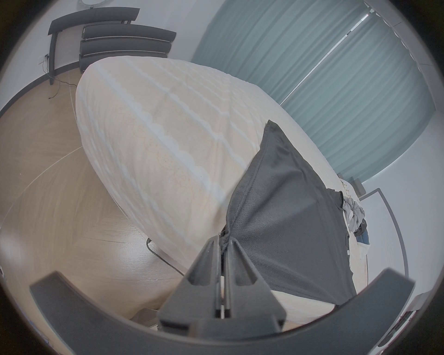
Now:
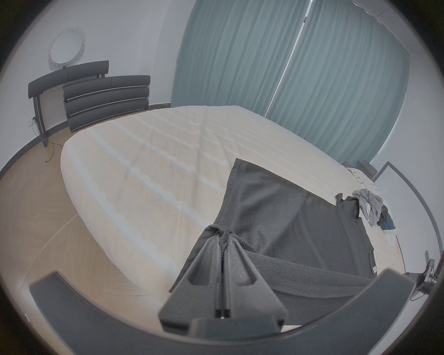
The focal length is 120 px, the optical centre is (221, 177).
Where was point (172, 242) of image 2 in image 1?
[209, 160]
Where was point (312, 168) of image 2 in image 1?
[313, 161]
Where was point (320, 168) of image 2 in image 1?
[319, 165]
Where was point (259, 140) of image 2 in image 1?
[275, 119]
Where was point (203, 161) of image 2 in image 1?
[233, 113]
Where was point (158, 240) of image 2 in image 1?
[196, 154]
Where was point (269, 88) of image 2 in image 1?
[292, 80]
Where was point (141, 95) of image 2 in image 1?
[162, 50]
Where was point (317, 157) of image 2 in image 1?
[318, 156]
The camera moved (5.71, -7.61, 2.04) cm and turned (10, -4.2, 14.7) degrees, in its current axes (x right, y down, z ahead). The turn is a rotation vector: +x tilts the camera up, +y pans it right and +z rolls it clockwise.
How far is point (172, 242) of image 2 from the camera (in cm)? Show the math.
Same point in image 1: (209, 160)
Lens distortion: too large to triangulate
Estimated depth ≈ 13.6 cm
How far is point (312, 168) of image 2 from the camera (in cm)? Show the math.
Same point in image 1: (313, 161)
Lens distortion: too large to triangulate
Estimated depth ≈ 48.6 cm
